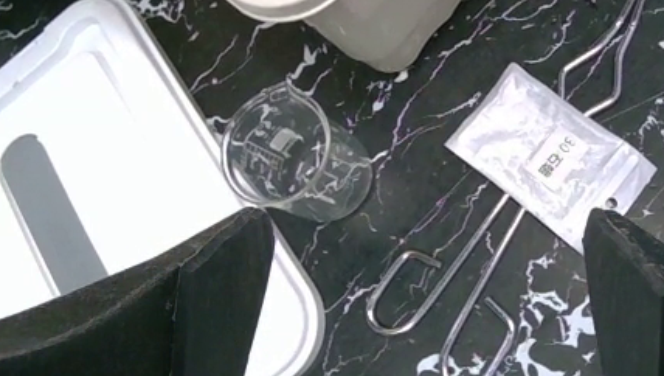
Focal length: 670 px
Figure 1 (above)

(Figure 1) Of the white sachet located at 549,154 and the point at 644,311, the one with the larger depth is the white sachet located at 549,154.
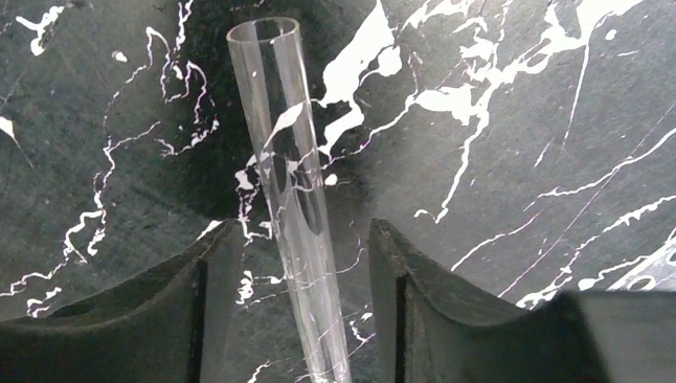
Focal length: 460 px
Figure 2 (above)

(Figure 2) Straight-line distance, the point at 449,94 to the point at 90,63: 4.0 in.
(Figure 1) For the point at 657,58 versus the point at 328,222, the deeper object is the point at 328,222.
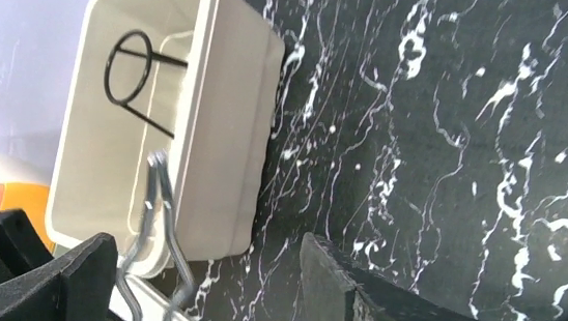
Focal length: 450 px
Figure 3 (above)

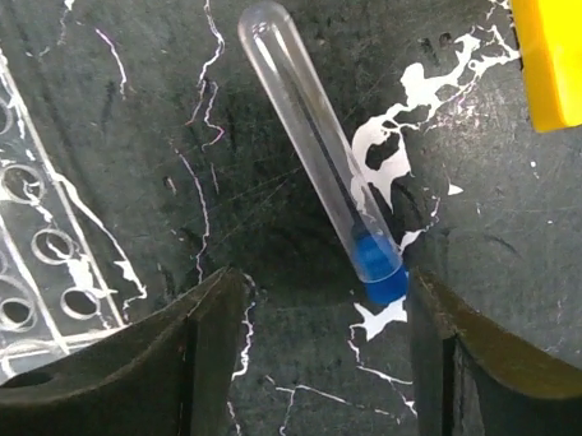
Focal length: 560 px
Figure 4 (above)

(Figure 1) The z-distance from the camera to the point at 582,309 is 12.7 in.
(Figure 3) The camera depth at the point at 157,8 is 19.9 in.
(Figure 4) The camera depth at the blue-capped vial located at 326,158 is 5.8 in.
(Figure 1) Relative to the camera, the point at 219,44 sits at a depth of 17.5 in.
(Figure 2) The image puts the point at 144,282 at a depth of 3.6 in.
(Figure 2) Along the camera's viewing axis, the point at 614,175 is 6.3 in out.
